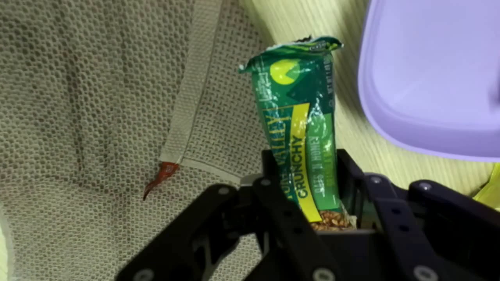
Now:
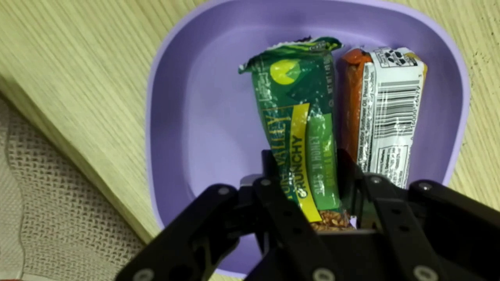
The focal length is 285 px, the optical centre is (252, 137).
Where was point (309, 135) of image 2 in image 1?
moved
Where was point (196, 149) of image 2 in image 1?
[385, 26]
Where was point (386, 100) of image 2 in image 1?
out of view
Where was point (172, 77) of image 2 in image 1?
out of view
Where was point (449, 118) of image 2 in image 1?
out of view
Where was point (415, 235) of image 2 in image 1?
on the gripper
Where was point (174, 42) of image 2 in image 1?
out of view
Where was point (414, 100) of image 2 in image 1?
out of view
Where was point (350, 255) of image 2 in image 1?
on the gripper
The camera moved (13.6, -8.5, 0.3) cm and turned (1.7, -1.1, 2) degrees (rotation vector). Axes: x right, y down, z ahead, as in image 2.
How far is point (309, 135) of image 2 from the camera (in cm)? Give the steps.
In image 1: it moved, so can't triangulate
Estimated depth ≈ 14.2 cm
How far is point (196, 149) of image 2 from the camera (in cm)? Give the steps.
In image 1: (385, 26)
Lens distortion: small
Corrected for the turn = (385, 26) rotated by (-1.7, 1.1, -2) degrees = (386, 30)
Disparity in x = 386 - 196 = 190 px
Pixels from centre = 386 - 252 = 134 px
Depth = (focal length × move right - pixels from centre × move ahead) / disparity = (285 × 13.6 - 134 × 0.3) / 190 = (3876 - 40.2) / 190 = 3835.8 / 190 = 20.2 cm
